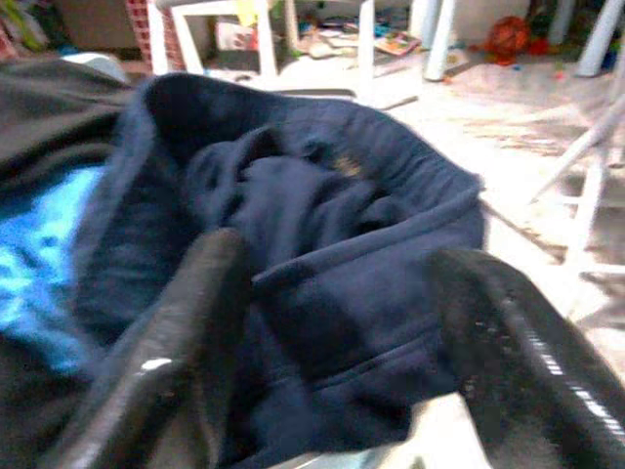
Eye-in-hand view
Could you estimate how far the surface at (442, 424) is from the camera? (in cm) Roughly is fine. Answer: The camera is 76cm from the surface at (442, 424).
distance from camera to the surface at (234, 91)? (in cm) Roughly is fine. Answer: 23cm from the camera.
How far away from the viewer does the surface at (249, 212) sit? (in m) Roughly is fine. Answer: It's 0.16m away.
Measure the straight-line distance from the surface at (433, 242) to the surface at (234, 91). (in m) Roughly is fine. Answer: approx 0.15m
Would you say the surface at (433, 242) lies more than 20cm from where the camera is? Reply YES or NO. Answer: NO
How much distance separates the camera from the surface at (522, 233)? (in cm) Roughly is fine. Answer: Depth: 107cm.
